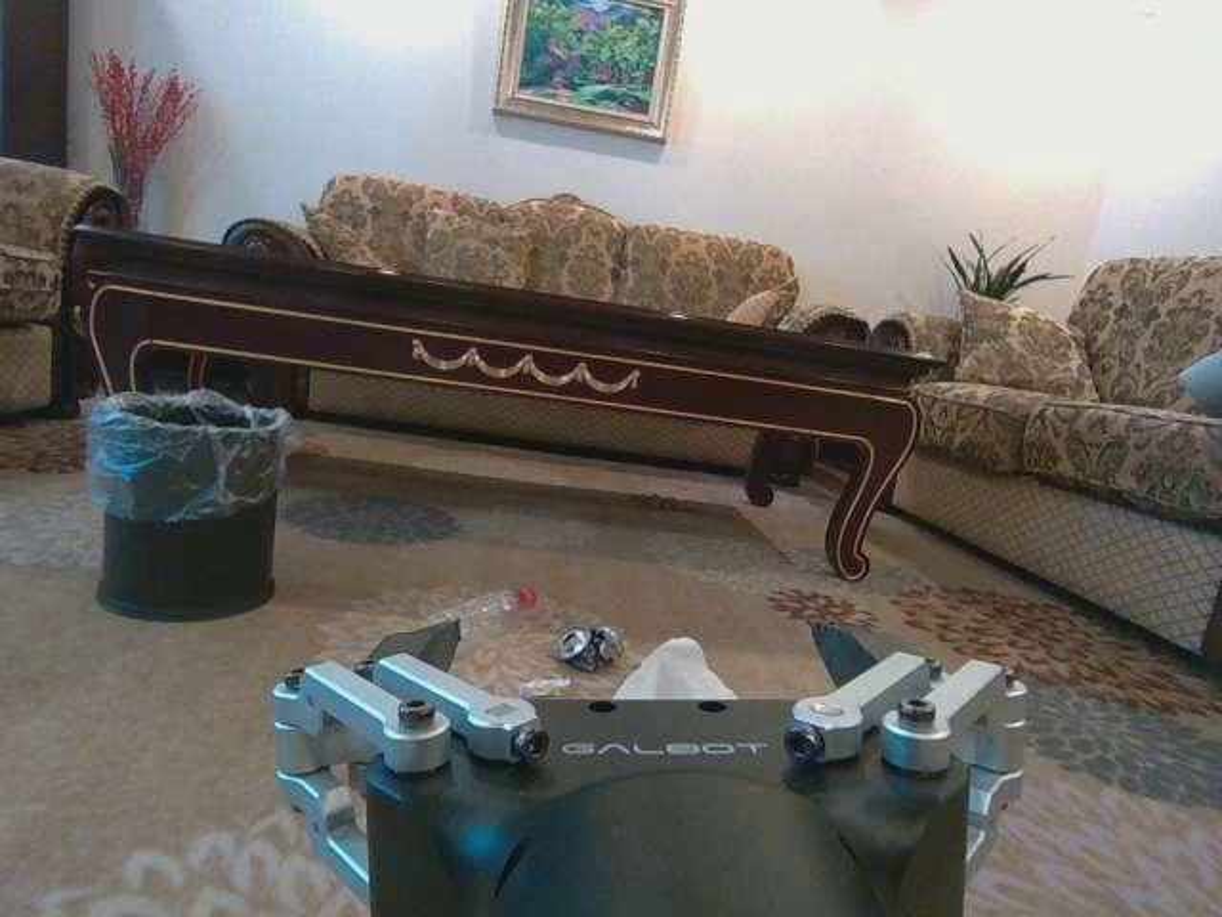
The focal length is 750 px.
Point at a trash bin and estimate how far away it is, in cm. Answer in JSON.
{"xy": [184, 467], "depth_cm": 94.2}
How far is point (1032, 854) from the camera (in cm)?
74.2
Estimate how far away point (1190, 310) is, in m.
2.115
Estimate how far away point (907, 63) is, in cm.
345.2
